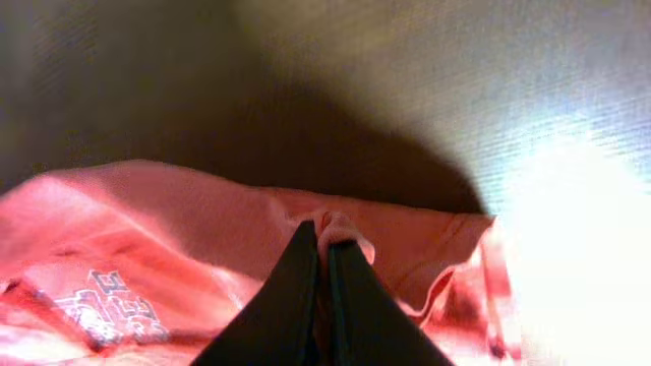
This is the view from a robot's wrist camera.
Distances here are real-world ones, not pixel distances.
Please determine how far apart pixel <520, 275> and pixel <534, 173> are.
Answer:
0.075m
Please determine how far apart pixel <555, 17> and pixel <475, 181> are.
Answer:
0.088m
Please determine how far apart pixel <268, 135> and pixel <155, 67> are.
Answer:
0.081m
Camera-to-pixel <268, 135> range?
Answer:
0.208m
How far into the scene is pixel <187, 58>, counting from the camera?
Answer:
0.196m
